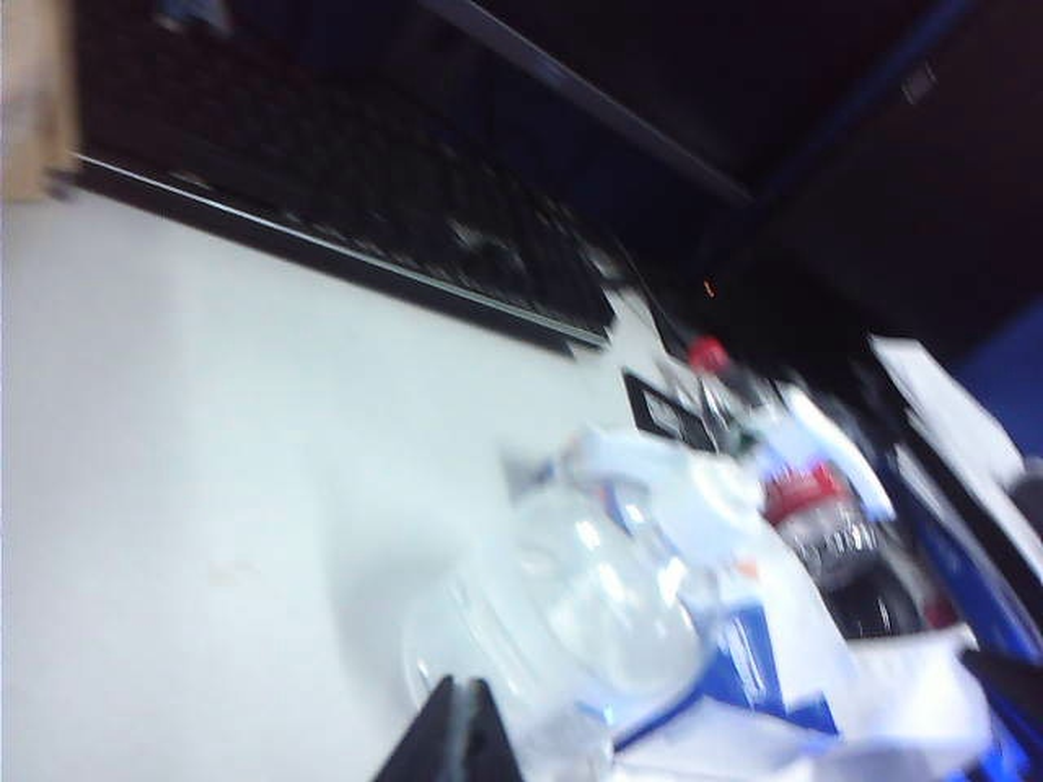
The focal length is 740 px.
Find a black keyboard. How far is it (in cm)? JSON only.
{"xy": [207, 131], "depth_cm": 35.7}
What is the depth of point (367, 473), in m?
0.328
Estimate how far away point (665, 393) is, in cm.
62.4
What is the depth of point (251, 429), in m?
0.302
